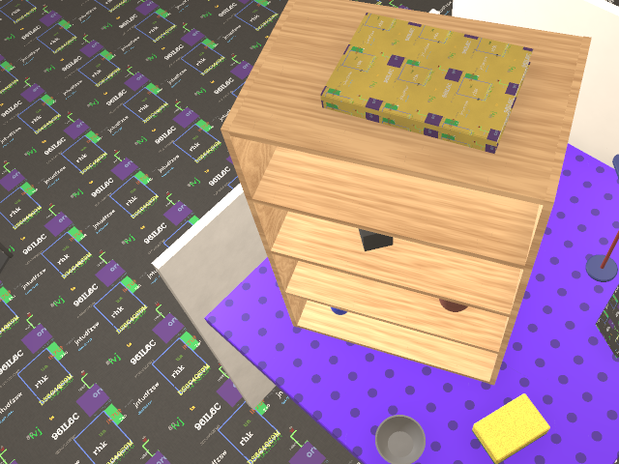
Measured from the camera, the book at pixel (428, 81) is eighty centimetres away.
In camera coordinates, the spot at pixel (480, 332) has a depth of one hundred thirteen centimetres.
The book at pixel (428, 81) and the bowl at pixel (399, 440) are sixty-eight centimetres apart.
